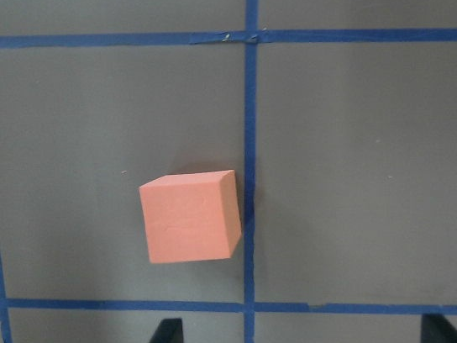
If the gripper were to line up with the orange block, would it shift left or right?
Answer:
left
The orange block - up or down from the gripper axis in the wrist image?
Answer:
up
